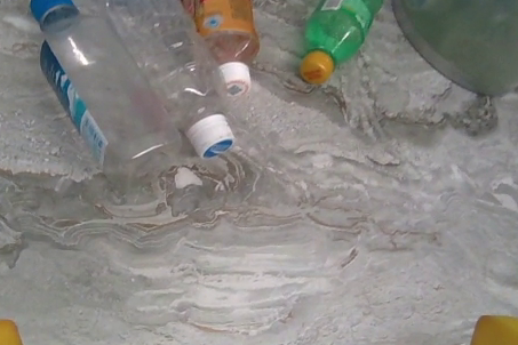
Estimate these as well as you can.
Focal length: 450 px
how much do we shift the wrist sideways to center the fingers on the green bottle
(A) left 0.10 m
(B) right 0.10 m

(B) right 0.10 m

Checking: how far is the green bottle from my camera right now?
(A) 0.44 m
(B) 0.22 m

(A) 0.44 m

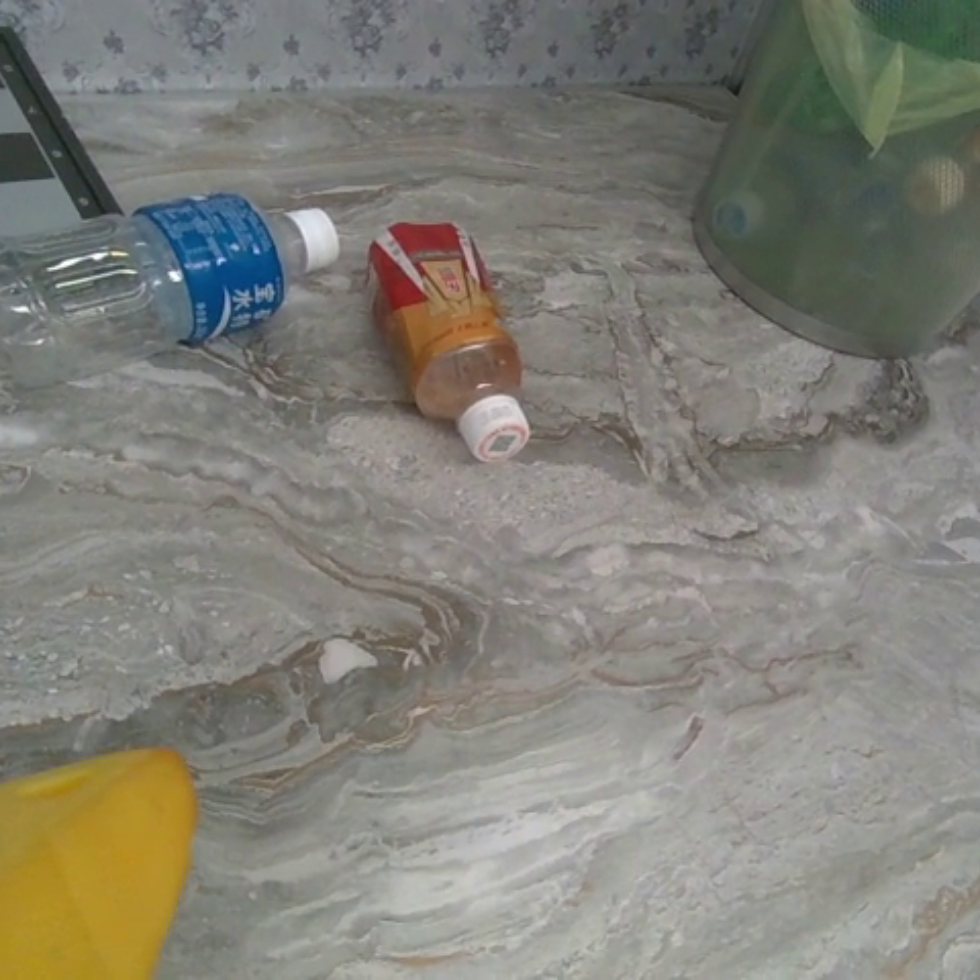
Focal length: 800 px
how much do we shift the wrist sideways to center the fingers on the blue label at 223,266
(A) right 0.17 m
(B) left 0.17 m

(B) left 0.17 m

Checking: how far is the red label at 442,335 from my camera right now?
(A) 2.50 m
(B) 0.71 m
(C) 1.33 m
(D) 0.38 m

(D) 0.38 m

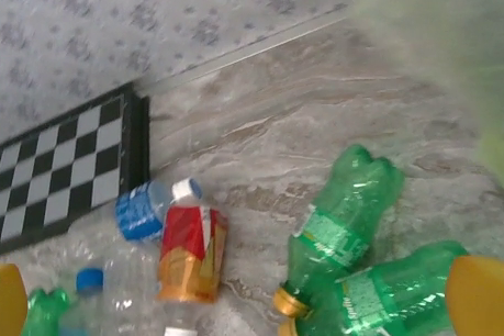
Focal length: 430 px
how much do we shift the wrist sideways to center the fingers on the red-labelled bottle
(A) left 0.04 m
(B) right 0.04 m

(A) left 0.04 m

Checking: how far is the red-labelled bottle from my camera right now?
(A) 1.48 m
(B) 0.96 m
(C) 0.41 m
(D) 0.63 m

(C) 0.41 m

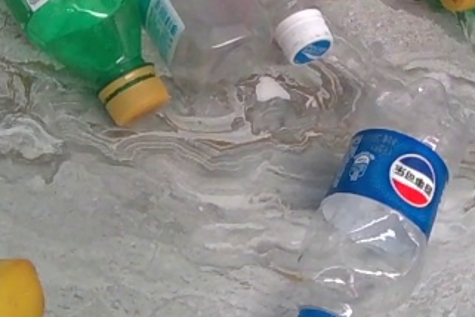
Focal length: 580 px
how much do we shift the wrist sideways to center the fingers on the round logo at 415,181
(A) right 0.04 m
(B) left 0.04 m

(A) right 0.04 m

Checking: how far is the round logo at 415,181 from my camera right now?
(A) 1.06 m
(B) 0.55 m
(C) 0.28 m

(C) 0.28 m

